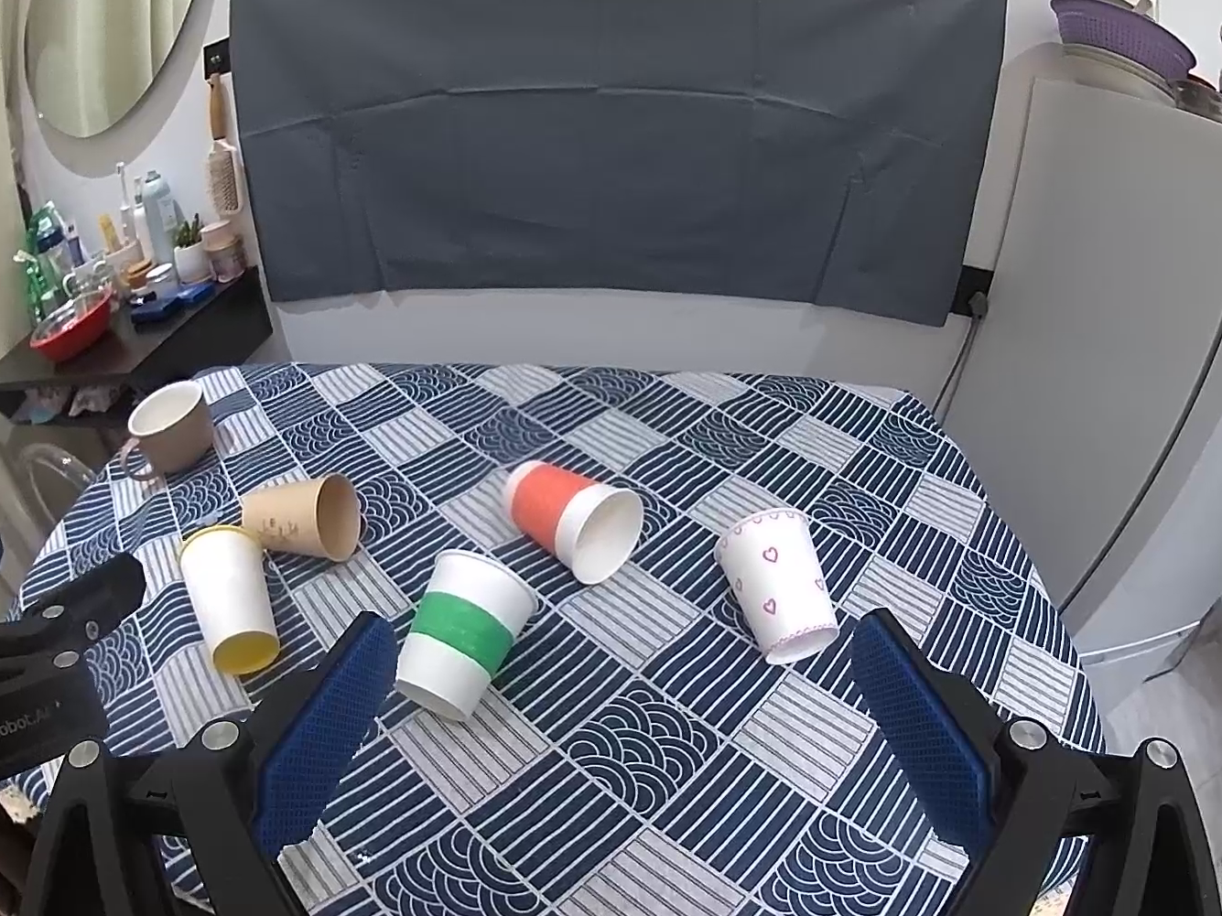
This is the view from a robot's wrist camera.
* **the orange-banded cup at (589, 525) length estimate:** 4 inches
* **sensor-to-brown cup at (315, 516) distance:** 15 inches
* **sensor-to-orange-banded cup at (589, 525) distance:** 15 inches
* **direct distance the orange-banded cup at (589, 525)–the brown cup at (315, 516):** 8 inches
